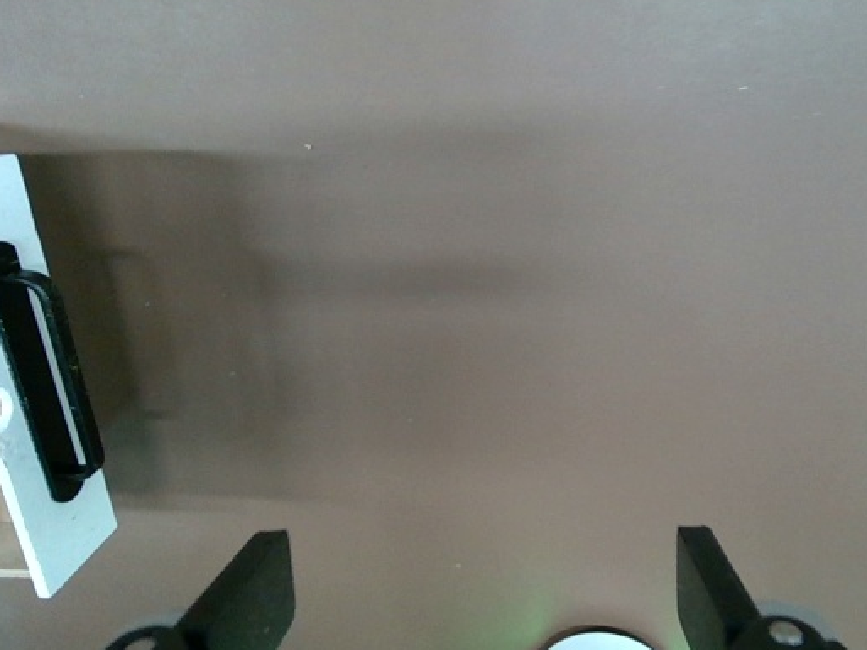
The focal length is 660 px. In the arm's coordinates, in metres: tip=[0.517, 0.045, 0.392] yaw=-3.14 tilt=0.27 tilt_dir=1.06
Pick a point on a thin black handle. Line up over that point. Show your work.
Thin black handle: pixel (7, 282)
Where the gripper would land: (575, 207)
Error right in the image ≈ -0.374 m
Error up in the image ≈ -0.023 m
Image right, in the arm's axes = (cos(yaw), sin(yaw)) = (cos(-3.14), sin(-3.14)) = (-1.000, -0.002)
Image up, in the arm's axes = (-sin(yaw), cos(yaw)) = (0.002, -1.000)
Move = error right × image right + error up × image up = -0.374 × (-1.000, -0.002) + (-0.023) × (0.002, -1.000) = (0.374, 0.024) m
Goal = tip + move = (0.517, 0.045) + (0.374, 0.024) = (0.891, 0.069) m
Distance to move = √(0.374² + 0.024²) = 0.375 m
Lined up before moving (within 0.02 m)? 0.375 ≥ 0.02, so no
